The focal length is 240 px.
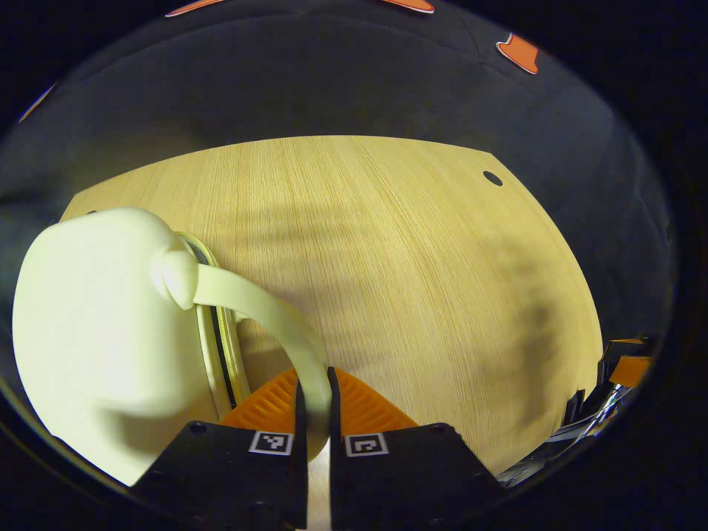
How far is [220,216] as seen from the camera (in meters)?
0.281

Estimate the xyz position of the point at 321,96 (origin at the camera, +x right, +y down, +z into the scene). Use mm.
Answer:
(-34, -281, 261)

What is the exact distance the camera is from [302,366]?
0.343ft

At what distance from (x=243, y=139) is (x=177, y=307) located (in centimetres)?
34.9

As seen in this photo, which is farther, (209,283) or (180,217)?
(180,217)

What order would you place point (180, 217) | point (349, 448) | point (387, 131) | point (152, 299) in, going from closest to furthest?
point (349, 448), point (152, 299), point (180, 217), point (387, 131)

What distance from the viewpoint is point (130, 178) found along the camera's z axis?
0.926 feet

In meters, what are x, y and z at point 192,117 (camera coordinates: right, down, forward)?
(-0.224, -0.255, 0.221)

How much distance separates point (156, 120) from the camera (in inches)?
7.53

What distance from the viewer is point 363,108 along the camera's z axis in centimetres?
30.2

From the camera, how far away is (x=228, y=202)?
29.5cm

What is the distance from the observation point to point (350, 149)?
15.33 inches

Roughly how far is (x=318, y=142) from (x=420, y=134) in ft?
0.653

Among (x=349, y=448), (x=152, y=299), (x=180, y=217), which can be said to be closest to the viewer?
(x=349, y=448)

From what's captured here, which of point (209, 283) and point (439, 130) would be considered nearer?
point (209, 283)

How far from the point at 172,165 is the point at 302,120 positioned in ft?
0.871

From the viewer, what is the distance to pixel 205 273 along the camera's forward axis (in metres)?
0.098

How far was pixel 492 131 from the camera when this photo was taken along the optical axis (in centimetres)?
38.9

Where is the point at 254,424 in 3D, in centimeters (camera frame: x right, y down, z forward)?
(-3.9, 7.8, 7.2)

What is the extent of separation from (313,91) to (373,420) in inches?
15.70

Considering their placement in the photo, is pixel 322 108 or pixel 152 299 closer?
pixel 152 299

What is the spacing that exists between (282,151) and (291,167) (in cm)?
5.3

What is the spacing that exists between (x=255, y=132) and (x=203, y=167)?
0.118 m
